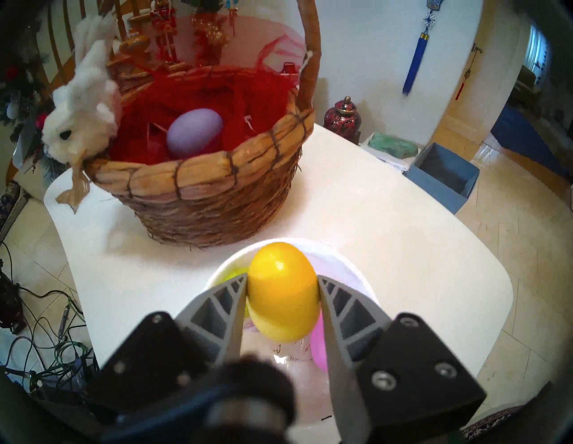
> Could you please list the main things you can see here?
A wicker basket, colorful eggs, a white bowl, a white fluffy animal figure, a white table, a blue-gray box, a lidded jar and some tangled cables.
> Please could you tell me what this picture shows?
A gripper holds a yellow egg above a white bowl on a white table, with a wicker basket lined in red and holding a purple egg just behind it.
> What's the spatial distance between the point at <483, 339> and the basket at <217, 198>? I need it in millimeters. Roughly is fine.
302 mm
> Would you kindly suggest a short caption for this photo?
Gripper holding a yellow egg
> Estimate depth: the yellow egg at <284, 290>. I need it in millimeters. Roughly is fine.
109 mm
